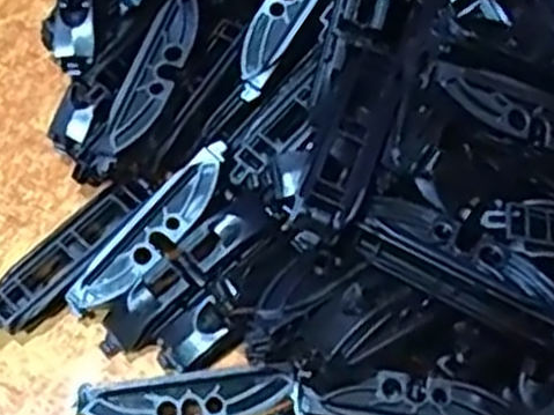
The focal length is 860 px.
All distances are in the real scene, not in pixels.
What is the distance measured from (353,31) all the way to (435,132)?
5.4 cm

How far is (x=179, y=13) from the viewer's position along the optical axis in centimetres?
33.1

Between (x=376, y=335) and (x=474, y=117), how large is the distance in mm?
78

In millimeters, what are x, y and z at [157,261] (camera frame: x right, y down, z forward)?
(-44, 20, 315)

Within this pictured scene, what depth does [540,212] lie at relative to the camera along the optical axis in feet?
0.900

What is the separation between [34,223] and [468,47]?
0.182m

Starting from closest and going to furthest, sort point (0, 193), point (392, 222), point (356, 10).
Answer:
point (392, 222) < point (356, 10) < point (0, 193)

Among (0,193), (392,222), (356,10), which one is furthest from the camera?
(0,193)

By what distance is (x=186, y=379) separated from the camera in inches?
11.84

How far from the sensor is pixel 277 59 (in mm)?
326

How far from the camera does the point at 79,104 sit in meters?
0.348

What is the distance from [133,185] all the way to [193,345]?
6.7cm

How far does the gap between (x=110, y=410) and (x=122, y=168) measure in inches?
3.58

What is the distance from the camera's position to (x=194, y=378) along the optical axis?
30.1cm

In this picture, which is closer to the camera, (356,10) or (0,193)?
(356,10)

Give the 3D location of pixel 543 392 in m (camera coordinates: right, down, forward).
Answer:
(0.083, 0.058, 0.272)

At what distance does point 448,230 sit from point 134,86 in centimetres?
13.0

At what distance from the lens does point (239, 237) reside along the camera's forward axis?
312 millimetres

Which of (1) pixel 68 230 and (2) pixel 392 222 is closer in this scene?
(2) pixel 392 222

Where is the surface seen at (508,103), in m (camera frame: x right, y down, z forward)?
(0.075, -0.034, 0.279)

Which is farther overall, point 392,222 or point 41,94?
point 41,94

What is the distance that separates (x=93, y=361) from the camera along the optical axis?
1.052 ft

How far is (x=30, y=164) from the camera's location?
0.355 m
